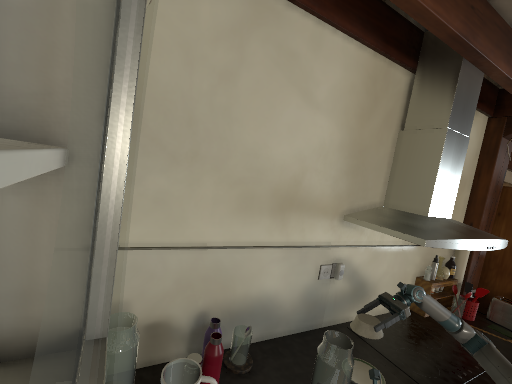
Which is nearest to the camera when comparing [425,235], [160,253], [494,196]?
[160,253]

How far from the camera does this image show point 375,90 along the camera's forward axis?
4.671 ft

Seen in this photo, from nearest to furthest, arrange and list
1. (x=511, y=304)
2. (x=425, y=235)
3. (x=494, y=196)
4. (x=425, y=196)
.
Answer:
1. (x=425, y=235)
2. (x=425, y=196)
3. (x=511, y=304)
4. (x=494, y=196)

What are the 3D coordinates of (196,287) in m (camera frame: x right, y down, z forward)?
(-0.256, 0.411, 1.086)

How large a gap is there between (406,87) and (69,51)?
5.882 ft

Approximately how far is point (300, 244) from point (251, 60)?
91.2 cm

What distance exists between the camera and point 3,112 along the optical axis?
0.203m

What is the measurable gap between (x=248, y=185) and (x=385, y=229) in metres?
0.700

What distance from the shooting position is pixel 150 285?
0.992m

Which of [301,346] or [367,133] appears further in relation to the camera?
[367,133]

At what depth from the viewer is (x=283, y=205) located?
124.6 cm

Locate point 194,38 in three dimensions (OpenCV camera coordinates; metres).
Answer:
(-0.228, -0.570, 0.935)

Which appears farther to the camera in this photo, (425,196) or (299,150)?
(425,196)

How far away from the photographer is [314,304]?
1449 millimetres

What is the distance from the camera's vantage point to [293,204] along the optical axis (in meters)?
1.274

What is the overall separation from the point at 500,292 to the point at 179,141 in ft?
9.315

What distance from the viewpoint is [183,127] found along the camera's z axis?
96.6 cm

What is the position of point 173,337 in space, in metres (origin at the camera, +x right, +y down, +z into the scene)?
(-0.351, 0.619, 1.071)

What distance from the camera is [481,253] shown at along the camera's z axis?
85.35 inches

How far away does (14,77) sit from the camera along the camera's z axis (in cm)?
20.3

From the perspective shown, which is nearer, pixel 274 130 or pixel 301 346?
pixel 274 130

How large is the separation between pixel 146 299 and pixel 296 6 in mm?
1388

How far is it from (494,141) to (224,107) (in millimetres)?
2302
